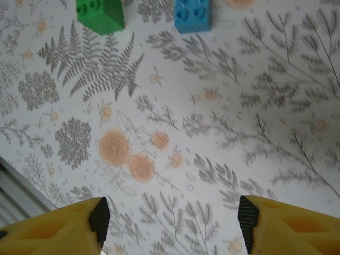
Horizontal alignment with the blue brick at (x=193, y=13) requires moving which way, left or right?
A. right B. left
A
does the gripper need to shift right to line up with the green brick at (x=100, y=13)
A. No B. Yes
A
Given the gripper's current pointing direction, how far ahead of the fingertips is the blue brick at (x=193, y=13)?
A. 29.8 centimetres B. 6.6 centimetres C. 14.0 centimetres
C
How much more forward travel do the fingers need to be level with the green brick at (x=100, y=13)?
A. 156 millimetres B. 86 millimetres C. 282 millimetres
A
